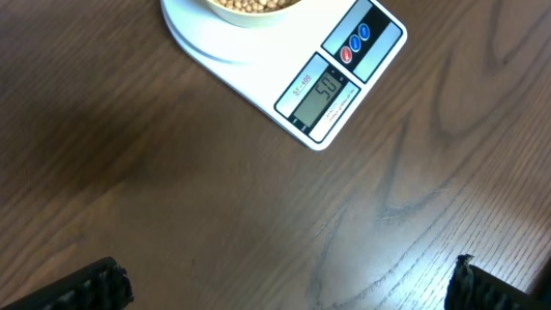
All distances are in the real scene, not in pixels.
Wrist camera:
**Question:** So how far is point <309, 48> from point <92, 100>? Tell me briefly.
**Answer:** It comes to 208mm.

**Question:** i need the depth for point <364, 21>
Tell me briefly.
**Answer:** Roughly 318mm from the viewpoint.

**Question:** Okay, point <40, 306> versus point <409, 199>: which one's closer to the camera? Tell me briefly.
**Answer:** The nearer one is point <40, 306>.

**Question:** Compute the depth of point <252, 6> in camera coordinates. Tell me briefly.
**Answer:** 282mm.

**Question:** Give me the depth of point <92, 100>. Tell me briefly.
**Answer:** I'd say 324mm.

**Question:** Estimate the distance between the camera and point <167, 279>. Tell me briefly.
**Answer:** 305mm from the camera.

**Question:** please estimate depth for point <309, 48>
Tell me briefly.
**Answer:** Point <309, 48> sits about 310mm away.

